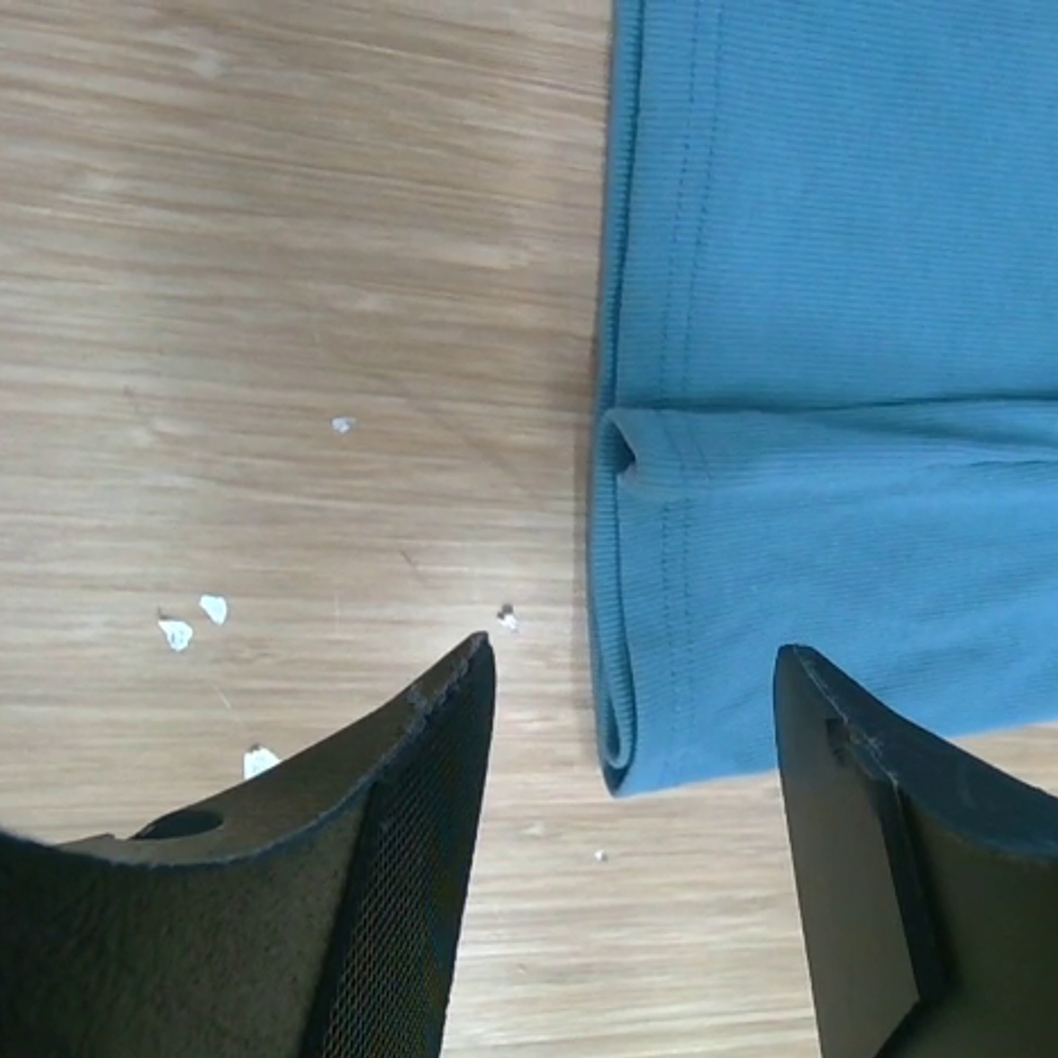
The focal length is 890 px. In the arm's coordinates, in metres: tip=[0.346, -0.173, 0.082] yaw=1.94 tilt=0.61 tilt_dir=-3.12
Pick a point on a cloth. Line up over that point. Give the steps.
Cloth: pixel (991, 322)
Going straight down, the gripper lands at: (576, 537)
Offset right in the picture: about 0.104 m
Offset up in the picture: about 0.049 m
Picture right, in the arm's axes = (cos(yaw), sin(yaw)) = (cos(1.94), sin(1.94)) = (-0.361, 0.933)
Picture up, in the arm's axes = (-sin(yaw), cos(yaw)) = (-0.933, -0.361)
Move = offset right * picture right + offset up * picture up = 0.104 * (-0.361, 0.933) + 0.049 * (-0.933, -0.361) = (-0.083, 0.079) m
Goal = tip + move = (0.346, -0.173) + (-0.083, 0.079) = (0.263, -0.094) m
Distance to move = sqrt((-0.083)^2 + 0.079^2) = 0.115 m
Lined up already (within 0.02 m)? 0.115 >= 0.02, so no
